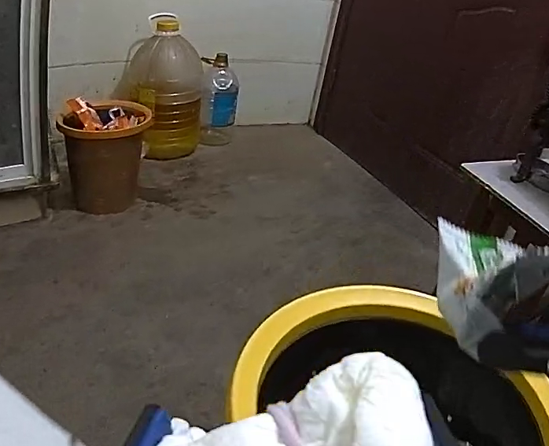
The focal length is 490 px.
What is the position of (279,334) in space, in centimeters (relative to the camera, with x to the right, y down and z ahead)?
(0.4, 8.4, 35.8)

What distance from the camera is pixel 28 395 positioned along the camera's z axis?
0.782 metres

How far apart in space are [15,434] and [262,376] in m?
0.176

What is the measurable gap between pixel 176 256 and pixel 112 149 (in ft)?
1.116

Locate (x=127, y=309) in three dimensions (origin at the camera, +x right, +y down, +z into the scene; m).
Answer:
(-0.328, 0.186, 1.026)

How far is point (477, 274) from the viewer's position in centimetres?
21.0

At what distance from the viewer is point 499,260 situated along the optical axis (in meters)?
0.198

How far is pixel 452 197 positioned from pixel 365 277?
48.0 cm

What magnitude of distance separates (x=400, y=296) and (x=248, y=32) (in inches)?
65.08

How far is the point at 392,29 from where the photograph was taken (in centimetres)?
165.9

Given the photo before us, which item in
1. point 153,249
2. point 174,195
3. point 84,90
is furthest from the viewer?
point 84,90

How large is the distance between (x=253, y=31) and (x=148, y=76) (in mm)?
508

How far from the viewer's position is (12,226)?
1215 mm

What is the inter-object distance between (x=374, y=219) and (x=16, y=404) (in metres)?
1.420

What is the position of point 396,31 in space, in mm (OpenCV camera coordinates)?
(435, -713, 1644)

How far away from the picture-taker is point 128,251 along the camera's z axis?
1206 millimetres

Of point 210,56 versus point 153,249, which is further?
point 210,56

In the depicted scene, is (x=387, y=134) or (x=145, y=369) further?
(x=387, y=134)

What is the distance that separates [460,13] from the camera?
4.487ft

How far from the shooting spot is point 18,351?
2.843ft

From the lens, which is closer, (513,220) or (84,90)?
(513,220)

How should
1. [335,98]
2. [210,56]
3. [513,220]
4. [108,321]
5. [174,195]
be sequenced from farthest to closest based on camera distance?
1. [335,98]
2. [210,56]
3. [174,195]
4. [108,321]
5. [513,220]

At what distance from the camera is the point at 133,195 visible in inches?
55.18
